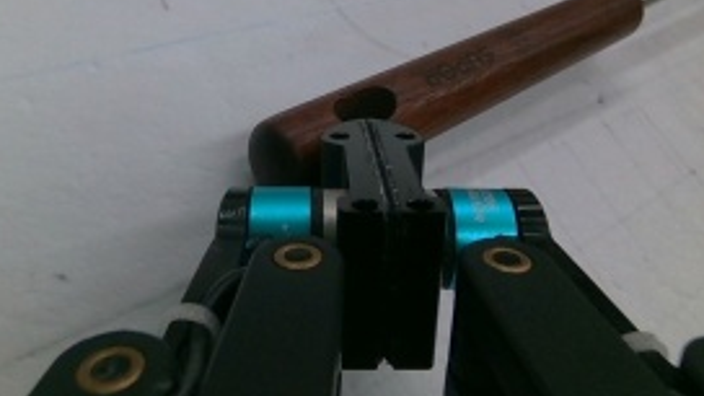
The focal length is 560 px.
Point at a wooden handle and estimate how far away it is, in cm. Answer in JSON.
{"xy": [441, 86], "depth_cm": 11.3}
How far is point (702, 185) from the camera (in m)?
0.162
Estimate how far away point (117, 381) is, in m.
0.051
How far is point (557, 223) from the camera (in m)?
0.135
